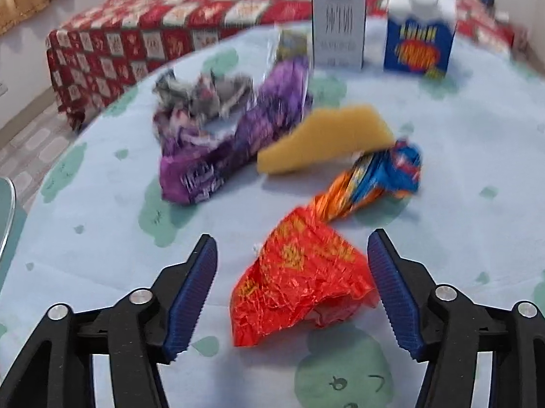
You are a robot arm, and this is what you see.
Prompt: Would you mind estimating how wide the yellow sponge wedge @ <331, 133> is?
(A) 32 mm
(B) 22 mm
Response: (A) 32 mm

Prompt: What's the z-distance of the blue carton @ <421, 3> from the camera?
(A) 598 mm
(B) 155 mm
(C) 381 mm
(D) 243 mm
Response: (D) 243 mm

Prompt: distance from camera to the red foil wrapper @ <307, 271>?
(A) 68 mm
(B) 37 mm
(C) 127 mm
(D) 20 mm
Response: (C) 127 mm

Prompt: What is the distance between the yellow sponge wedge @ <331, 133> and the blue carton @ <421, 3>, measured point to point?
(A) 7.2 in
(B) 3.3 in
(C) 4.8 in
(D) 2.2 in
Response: (A) 7.2 in

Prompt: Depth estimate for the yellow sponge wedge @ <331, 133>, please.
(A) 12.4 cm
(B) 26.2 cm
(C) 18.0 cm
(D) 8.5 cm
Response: (C) 18.0 cm

